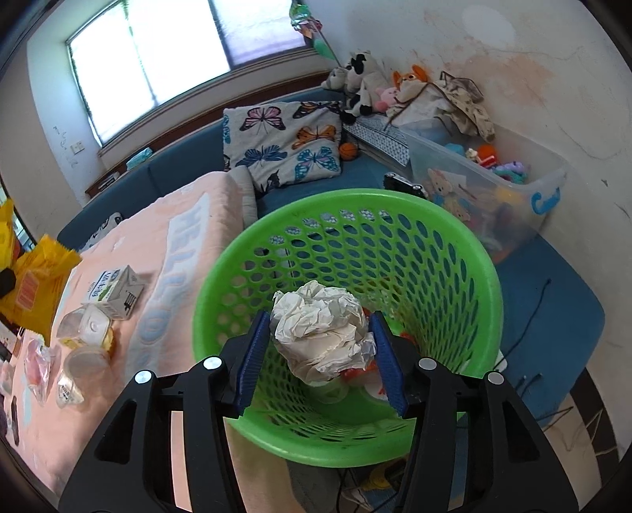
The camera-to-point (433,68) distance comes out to 64.3 cm.
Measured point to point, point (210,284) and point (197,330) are 5.1 cm apart.
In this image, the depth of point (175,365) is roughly 18.2 cm.
